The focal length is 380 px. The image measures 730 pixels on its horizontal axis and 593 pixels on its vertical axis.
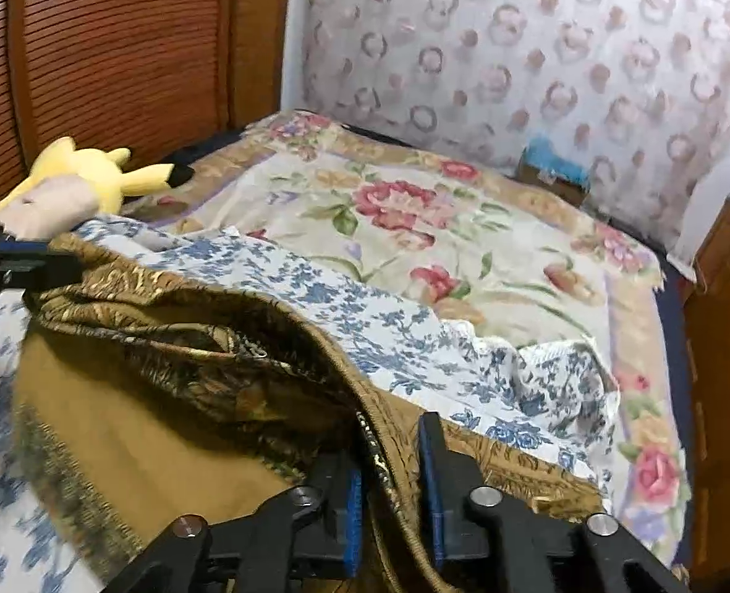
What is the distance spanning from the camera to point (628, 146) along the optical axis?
1341 millimetres

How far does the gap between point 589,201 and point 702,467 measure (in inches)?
48.22

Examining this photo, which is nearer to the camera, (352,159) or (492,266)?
(492,266)

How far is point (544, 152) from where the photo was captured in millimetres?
1531

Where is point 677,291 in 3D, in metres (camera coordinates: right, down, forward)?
(0.966, -0.040, 0.928)

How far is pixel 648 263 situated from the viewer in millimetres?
971

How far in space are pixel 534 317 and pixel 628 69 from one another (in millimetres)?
1347

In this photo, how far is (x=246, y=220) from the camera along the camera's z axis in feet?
2.783

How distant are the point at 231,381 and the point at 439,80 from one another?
6.139 ft

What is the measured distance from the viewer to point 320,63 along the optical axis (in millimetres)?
1825

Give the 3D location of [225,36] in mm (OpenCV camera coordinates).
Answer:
(-451, -832, 977)

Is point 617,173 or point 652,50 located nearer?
point 652,50

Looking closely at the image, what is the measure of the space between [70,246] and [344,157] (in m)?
1.084

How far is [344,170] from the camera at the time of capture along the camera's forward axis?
1120 millimetres

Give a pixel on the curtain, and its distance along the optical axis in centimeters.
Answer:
(519, 29), 131.3 centimeters

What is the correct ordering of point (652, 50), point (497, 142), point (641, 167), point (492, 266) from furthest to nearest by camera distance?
point (497, 142) → point (641, 167) → point (652, 50) → point (492, 266)

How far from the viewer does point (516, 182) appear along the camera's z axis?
1.170 metres

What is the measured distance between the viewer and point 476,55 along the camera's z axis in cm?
147.5
